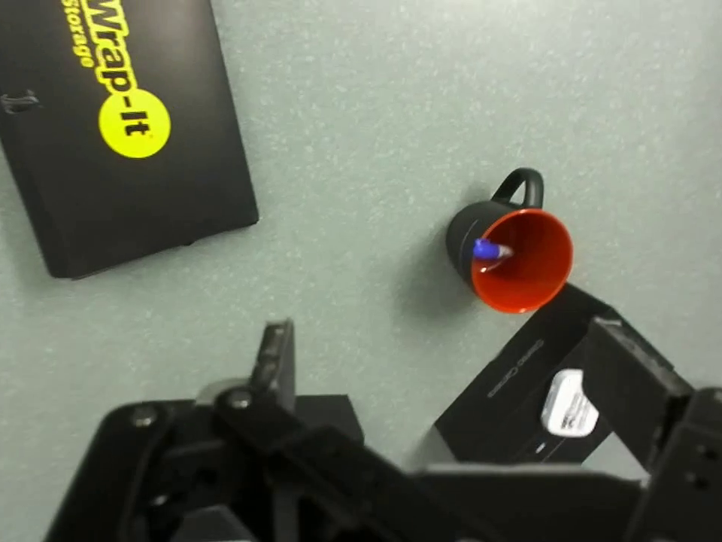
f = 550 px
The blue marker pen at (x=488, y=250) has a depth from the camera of 43.5 centimetres.
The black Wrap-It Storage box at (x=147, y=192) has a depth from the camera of 42.1 centimetres.
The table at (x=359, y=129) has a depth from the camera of 48.6 centimetres.
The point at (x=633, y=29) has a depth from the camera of 51.1 centimetres.
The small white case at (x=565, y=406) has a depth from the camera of 49.5 centimetres.
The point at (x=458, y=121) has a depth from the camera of 50.3 centimetres.
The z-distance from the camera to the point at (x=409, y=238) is 52.6 centimetres.
